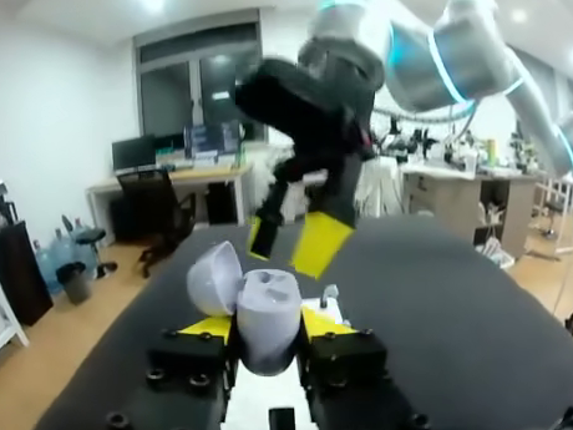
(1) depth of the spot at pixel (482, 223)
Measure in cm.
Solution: roughly 141.2 centimetres
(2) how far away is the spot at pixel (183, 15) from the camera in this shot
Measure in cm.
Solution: roughly 210.5 centimetres
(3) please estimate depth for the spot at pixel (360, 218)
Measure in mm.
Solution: roughly 717 millimetres
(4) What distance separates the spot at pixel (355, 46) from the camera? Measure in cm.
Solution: roughly 20.1 centimetres
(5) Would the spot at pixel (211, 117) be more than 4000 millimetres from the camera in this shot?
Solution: no
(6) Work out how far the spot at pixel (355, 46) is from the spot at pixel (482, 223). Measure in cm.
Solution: roughly 176.6 centimetres
